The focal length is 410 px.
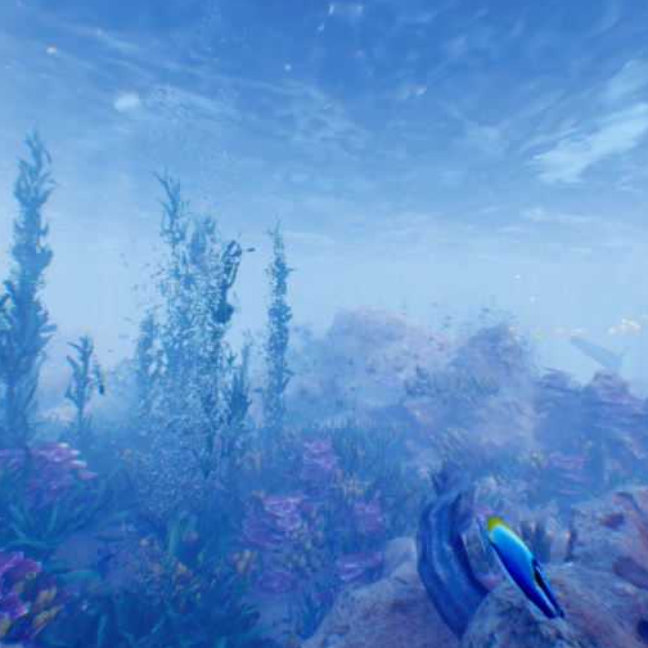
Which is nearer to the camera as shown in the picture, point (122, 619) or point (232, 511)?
point (122, 619)

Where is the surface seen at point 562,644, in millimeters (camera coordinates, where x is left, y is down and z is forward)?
(-1889, 2518, 3272)

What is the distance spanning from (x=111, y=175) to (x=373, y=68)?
61.0ft

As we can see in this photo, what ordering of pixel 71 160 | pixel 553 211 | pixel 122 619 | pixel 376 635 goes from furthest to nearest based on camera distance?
pixel 553 211, pixel 71 160, pixel 122 619, pixel 376 635

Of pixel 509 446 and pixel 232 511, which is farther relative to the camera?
pixel 509 446

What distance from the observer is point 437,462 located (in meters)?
11.6

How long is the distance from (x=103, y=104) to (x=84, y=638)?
17.6m

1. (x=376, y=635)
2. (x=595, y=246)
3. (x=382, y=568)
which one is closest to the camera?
(x=376, y=635)

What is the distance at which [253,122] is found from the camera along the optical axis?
55.9ft

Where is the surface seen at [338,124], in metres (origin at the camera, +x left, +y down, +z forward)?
(-0.65, -8.30, 16.62)

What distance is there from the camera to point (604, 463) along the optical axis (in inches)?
392

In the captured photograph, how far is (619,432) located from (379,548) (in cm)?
655

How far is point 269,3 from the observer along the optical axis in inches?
412

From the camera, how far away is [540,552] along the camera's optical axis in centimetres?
692

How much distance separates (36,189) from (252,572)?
36.5 ft

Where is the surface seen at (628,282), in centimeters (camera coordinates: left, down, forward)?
(-3696, -513, 4779)

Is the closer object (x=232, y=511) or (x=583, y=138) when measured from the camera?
(x=232, y=511)

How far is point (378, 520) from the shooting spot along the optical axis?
9526mm

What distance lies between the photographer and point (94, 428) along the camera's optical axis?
41.1 ft

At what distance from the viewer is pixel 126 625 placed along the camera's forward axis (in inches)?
244

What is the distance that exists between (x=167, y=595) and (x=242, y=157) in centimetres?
1920

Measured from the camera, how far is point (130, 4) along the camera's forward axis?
10935 mm

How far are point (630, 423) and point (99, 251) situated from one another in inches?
2317
